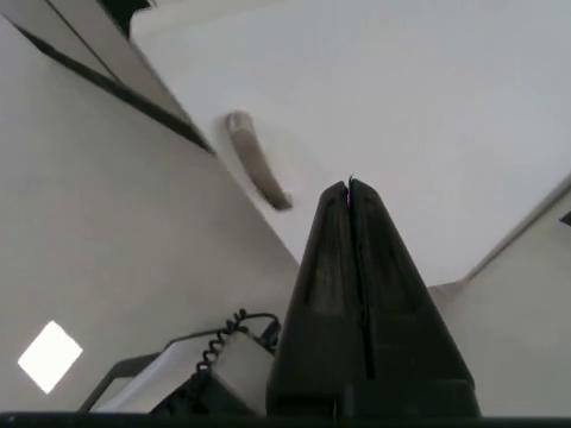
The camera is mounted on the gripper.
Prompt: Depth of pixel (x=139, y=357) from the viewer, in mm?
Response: 1057 millimetres

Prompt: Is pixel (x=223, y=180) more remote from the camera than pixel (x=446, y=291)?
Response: Yep

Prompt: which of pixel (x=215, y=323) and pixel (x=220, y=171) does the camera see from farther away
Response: Pixel (x=220, y=171)

